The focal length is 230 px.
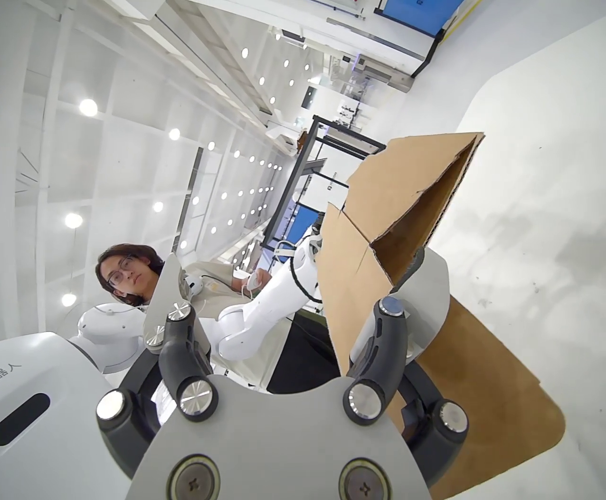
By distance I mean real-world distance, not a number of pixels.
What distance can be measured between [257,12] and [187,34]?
4.385 feet

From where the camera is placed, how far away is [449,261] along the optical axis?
0.38 meters

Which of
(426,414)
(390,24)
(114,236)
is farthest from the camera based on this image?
(114,236)

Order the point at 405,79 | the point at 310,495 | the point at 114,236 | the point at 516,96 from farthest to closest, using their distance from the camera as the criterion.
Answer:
the point at 114,236, the point at 405,79, the point at 516,96, the point at 310,495

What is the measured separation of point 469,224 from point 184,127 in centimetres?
483.4

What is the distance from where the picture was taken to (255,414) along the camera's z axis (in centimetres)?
5.6

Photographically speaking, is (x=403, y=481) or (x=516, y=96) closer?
(x=403, y=481)

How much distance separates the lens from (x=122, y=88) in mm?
2747

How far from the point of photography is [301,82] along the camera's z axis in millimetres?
5053

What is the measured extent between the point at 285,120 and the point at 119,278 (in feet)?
19.17

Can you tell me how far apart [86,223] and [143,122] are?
172.0cm

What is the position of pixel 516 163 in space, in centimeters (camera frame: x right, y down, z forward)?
(30.0, -12.1, 31.0)

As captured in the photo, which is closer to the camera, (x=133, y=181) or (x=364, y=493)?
(x=364, y=493)

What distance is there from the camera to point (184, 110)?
12.388 feet

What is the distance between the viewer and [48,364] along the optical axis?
10.58 inches

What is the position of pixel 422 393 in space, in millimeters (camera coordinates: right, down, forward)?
(41, 50, 79)

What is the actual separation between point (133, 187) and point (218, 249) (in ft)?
9.23

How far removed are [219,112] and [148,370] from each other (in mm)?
5543

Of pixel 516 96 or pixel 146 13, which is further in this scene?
pixel 146 13

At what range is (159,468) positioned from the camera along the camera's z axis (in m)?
0.04

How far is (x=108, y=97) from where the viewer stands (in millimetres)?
2644

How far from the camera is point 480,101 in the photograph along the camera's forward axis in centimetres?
44.8

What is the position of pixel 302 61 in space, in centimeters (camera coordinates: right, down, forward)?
(-3.8, -423.5, 485.0)
